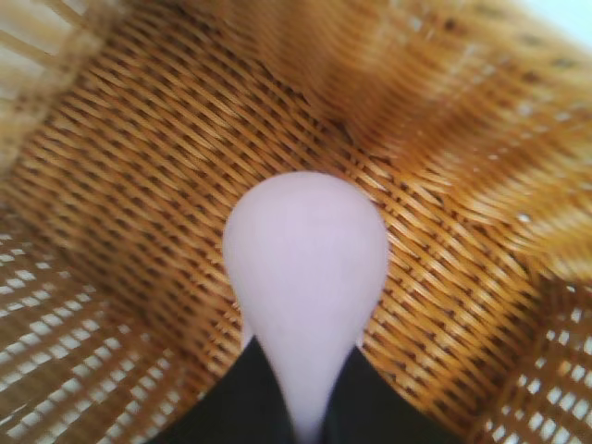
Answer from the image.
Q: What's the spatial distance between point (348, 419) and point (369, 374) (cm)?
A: Roughly 1.6 cm.
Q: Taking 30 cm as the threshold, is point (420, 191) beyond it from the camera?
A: No
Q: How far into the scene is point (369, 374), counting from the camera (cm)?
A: 8.5 cm.
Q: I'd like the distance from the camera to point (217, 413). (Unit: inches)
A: About 2.8 in from the camera.
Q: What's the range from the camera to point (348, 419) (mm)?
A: The camera is 70 mm from point (348, 419).
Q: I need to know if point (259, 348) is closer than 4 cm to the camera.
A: No
